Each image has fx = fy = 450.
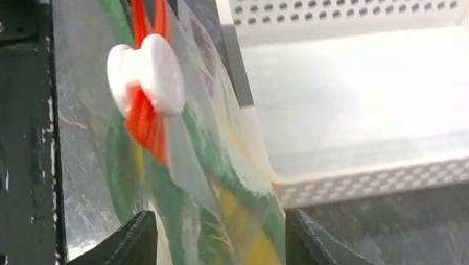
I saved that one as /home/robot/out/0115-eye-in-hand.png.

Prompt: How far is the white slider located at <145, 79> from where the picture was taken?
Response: ~11.0 centimeters.

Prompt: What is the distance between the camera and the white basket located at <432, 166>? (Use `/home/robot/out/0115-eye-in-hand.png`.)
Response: ~33.9 centimeters.

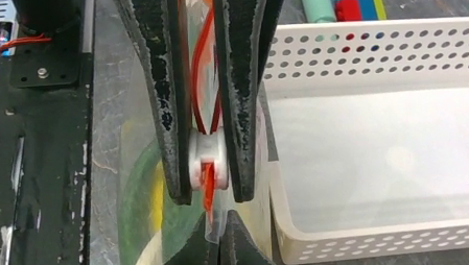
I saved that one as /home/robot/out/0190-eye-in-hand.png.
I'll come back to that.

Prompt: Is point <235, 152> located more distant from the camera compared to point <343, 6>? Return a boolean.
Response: False

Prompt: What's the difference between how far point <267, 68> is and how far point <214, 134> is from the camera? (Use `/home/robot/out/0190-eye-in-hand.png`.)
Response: ~34.8 centimeters.

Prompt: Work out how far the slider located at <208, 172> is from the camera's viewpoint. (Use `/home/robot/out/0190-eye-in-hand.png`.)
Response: ~10.6 centimeters.

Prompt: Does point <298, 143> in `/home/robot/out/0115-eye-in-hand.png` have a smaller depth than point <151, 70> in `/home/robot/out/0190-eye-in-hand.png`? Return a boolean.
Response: False

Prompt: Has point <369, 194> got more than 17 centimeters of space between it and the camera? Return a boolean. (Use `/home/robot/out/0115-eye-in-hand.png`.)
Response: True

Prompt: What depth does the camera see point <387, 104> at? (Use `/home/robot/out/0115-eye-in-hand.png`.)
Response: ~44.7 centimeters.

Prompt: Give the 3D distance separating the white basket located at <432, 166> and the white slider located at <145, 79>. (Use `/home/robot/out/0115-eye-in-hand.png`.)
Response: ~28.8 centimeters.

